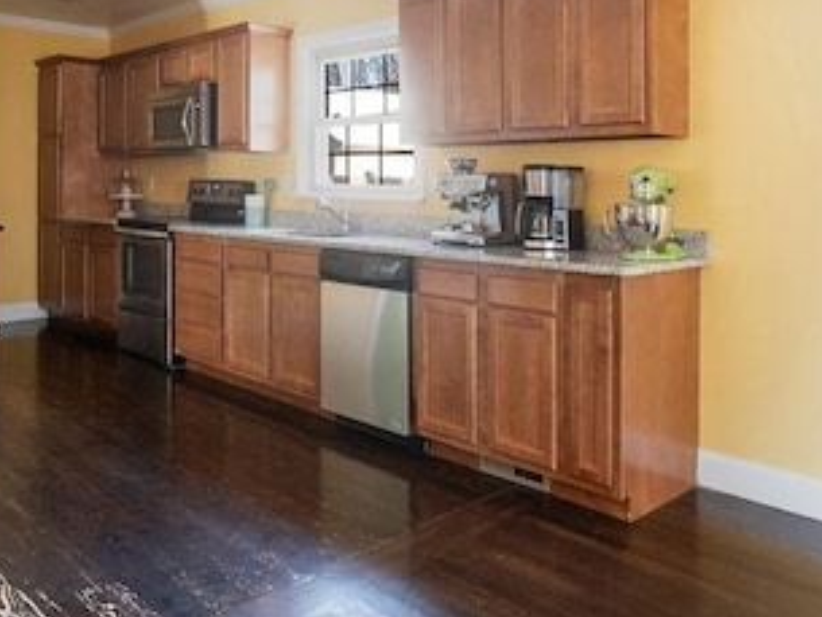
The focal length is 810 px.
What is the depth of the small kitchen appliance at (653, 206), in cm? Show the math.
Endpoints: (647, 166), (647, 255)
True size ≈ 36.2 cm
Apparent size = 255 - 166 = 89 px
Depth = focal length × true size / apparent size = 810 × 36.2 / 89 = 329.5 cm
